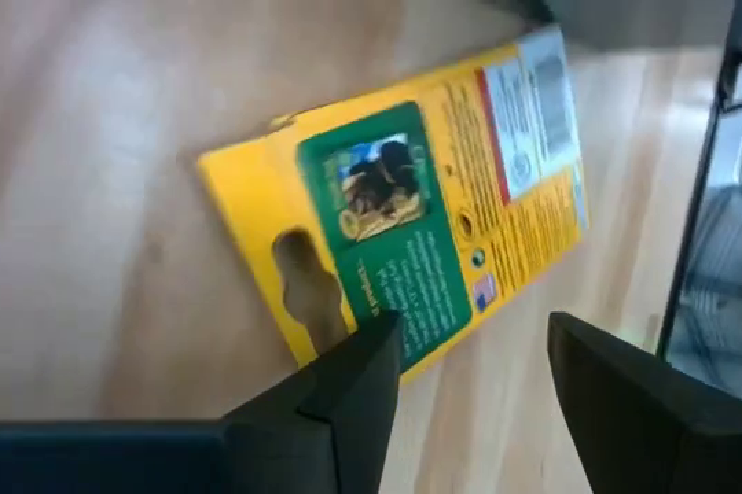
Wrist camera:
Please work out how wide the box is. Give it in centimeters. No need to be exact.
8cm
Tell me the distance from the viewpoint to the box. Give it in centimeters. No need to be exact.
12cm
